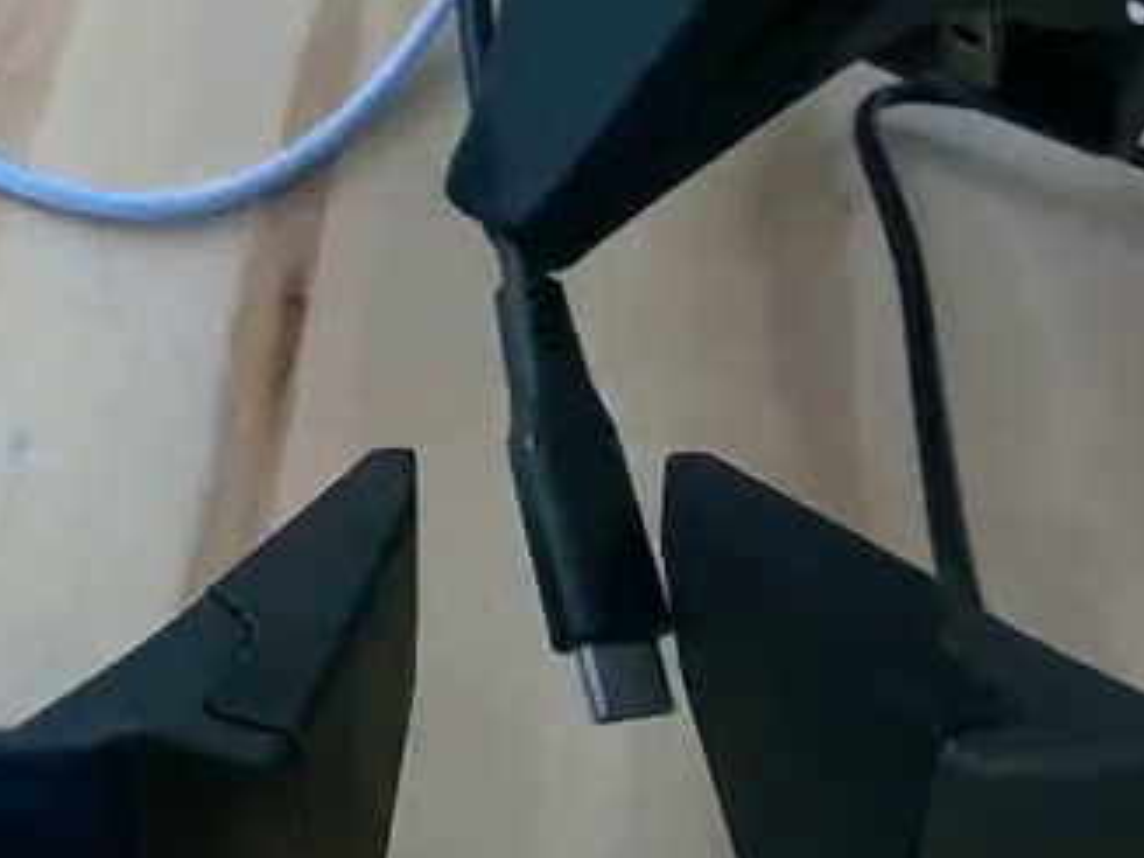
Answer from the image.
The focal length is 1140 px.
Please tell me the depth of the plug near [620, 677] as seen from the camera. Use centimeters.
approximately 9.6 cm
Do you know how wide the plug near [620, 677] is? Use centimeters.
approximately 1.0 cm
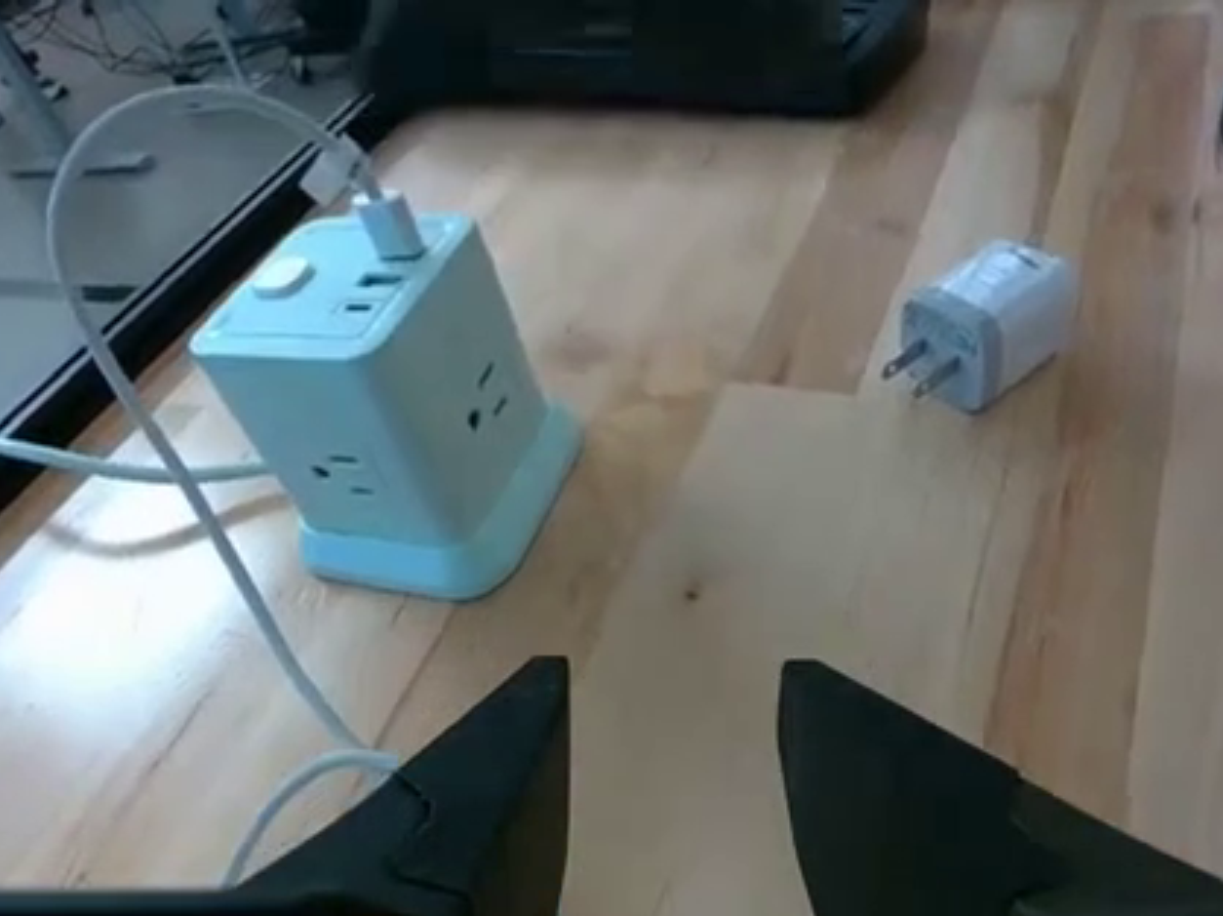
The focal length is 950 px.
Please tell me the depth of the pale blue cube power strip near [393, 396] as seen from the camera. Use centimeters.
approximately 24.3 cm
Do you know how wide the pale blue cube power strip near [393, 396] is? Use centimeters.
approximately 8.2 cm
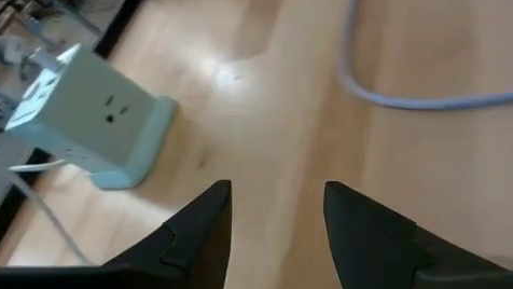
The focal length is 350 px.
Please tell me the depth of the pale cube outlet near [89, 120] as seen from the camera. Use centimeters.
approximately 24.6 cm
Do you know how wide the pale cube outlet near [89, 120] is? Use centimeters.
approximately 10.5 cm
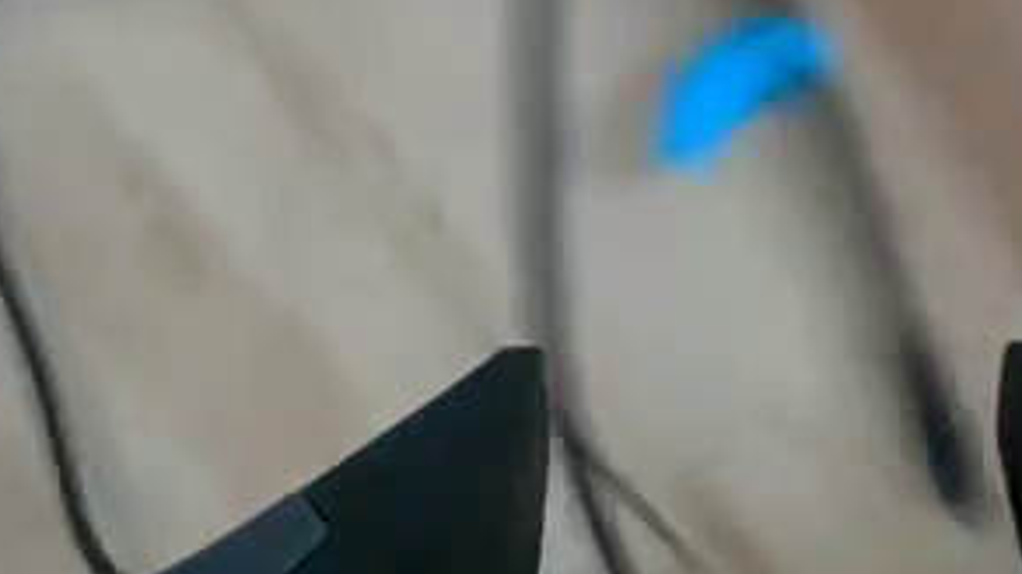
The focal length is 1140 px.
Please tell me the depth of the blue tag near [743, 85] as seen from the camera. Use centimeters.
approximately 20.4 cm
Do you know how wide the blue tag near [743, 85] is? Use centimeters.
approximately 1.6 cm
